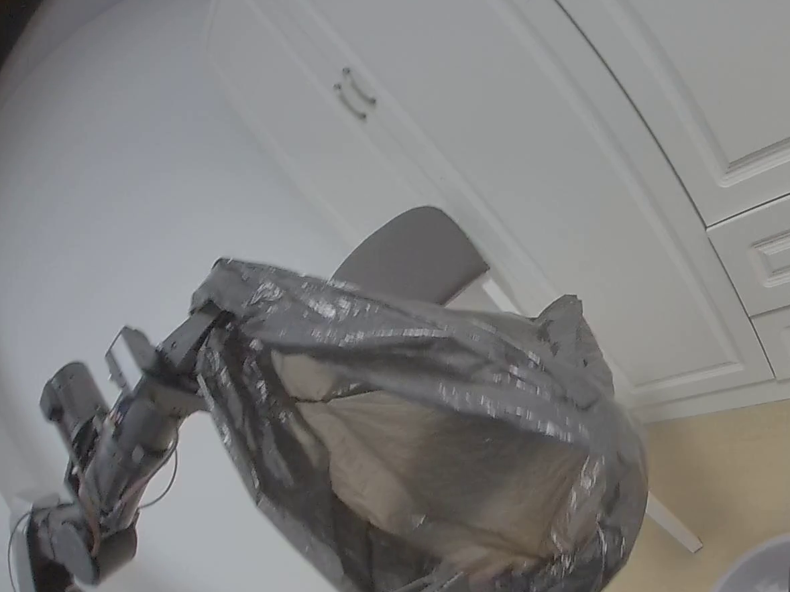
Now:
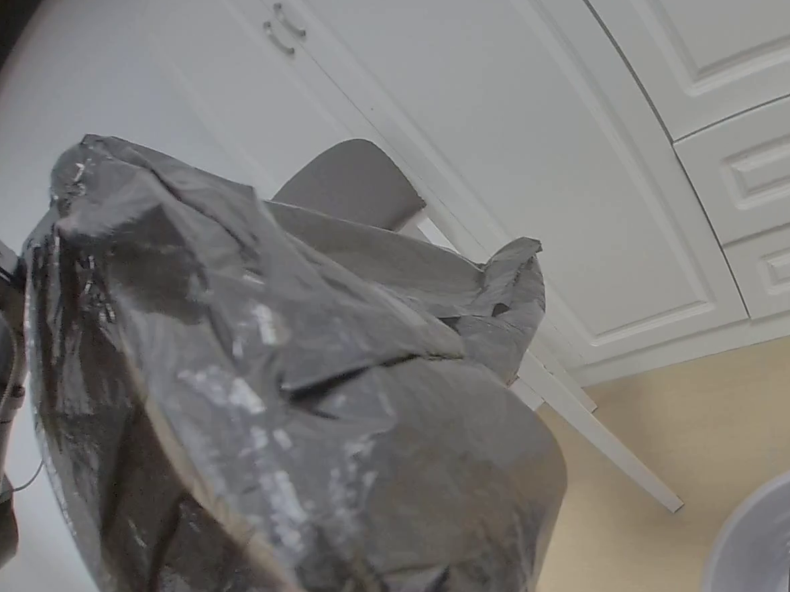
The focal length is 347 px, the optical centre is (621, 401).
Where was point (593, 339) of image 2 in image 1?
[632, 387]
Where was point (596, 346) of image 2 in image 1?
[635, 394]
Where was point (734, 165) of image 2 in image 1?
[760, 249]
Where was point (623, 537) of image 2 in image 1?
[646, 569]
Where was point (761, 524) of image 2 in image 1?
[753, 576]
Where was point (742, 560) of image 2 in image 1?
out of view
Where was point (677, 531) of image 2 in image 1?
[694, 570]
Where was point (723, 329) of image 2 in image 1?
[751, 386]
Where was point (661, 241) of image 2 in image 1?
[695, 310]
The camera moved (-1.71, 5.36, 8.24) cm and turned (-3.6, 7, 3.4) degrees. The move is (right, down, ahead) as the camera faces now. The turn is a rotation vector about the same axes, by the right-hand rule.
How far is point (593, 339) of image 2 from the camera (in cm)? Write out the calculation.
Same point in image 1: (632, 387)
Lens distortion: small
With the camera's turn undone = (632, 387) rotated by (3.6, -7, -3.4) degrees = (588, 366)
Shift in y = 366 − 339 = 27 px
Pixels from centre = 366 − 401 = -35 px
Depth = (focal length × move down − pixels from centre × move ahead) ÷ shift = (347 × 5.36 − (-35) × 8.24) ÷ 27 = (1859.92 − (-288.4)) ÷ 27 = 2148.32 ÷ 27 = 79.6 cm
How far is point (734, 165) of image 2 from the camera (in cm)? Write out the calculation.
Same point in image 1: (760, 249)
Lens distortion: too large to triangulate
Depth ≈ 42.9 cm
